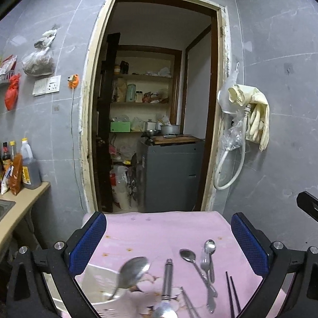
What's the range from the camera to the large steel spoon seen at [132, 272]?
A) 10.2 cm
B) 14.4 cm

B

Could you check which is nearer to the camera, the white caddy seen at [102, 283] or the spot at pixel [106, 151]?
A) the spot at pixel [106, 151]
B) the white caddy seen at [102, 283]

B

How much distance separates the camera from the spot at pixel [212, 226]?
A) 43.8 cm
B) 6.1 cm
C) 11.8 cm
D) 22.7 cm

A

